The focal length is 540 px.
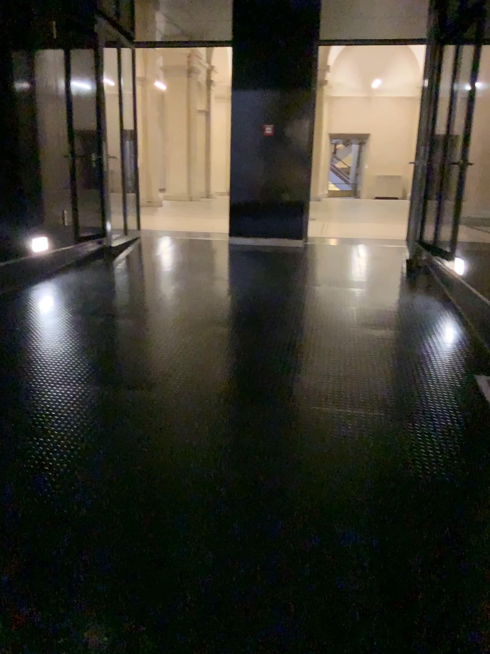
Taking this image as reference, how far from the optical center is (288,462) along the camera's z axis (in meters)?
2.36

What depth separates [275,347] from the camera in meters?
3.65

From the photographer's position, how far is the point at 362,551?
184 cm

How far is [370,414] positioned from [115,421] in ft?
4.23

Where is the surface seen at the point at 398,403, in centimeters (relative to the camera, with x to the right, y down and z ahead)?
(82, 45, 289)

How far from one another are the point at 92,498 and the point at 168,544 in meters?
0.41

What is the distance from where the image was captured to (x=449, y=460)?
241 cm

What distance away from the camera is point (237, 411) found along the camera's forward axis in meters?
2.82

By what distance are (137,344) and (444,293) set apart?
272 centimetres

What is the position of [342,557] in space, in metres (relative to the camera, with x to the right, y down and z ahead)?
(0.33, 0.79, 1.81)

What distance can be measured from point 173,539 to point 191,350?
5.82 ft

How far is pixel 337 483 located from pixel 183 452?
69 centimetres

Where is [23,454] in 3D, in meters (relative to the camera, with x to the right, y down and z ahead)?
(-0.97, 0.59, 2.38)

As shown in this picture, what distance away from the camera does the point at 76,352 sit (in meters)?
3.48

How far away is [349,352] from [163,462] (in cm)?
165

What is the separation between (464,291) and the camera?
15.1 feet

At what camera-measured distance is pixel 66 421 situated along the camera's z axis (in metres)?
2.67

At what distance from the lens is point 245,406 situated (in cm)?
288
